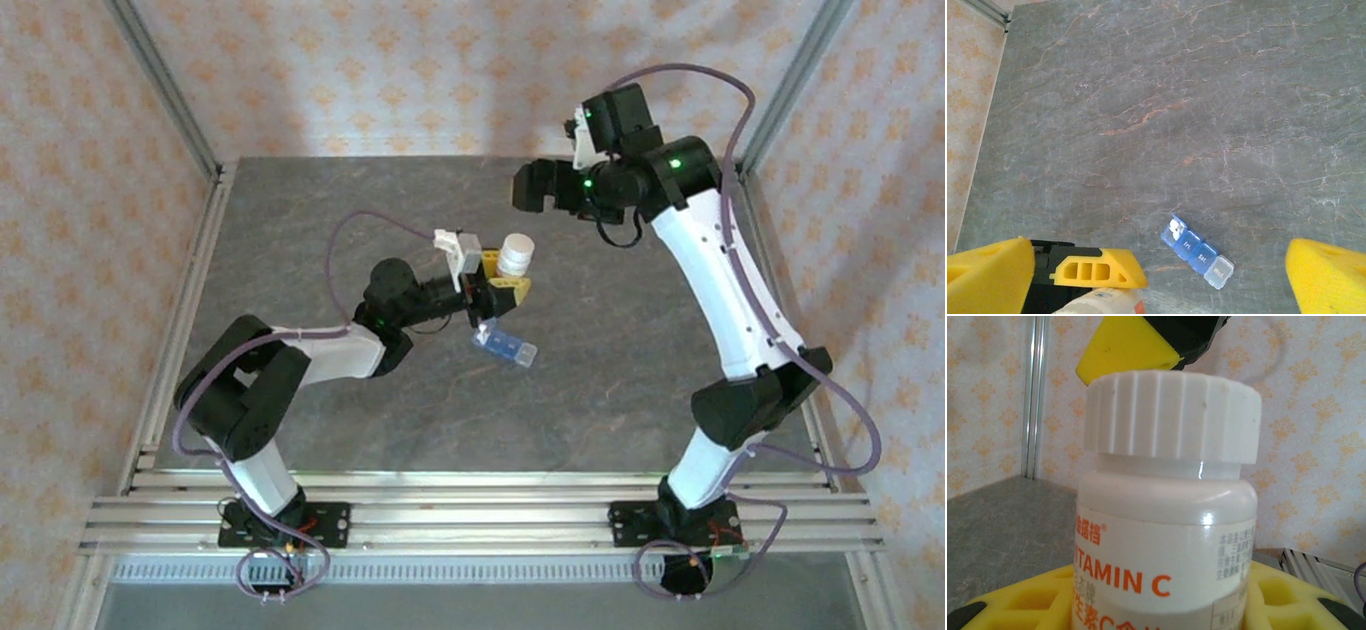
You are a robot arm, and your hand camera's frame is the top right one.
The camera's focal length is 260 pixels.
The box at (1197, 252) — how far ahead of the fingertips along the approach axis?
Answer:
Approximately 20.6cm
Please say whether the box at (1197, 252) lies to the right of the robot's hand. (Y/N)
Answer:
Y
